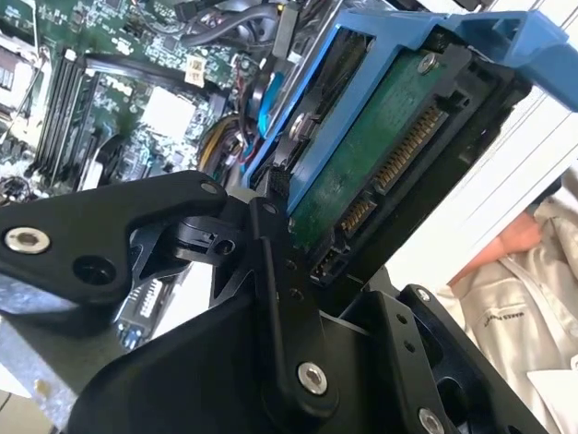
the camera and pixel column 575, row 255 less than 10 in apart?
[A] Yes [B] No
B
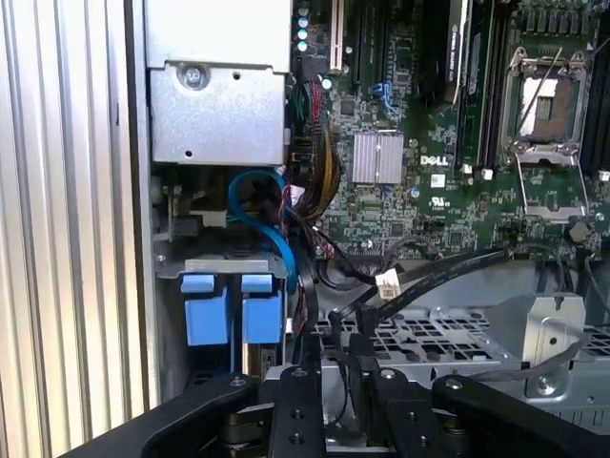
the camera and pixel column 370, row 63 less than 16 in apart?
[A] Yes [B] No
A
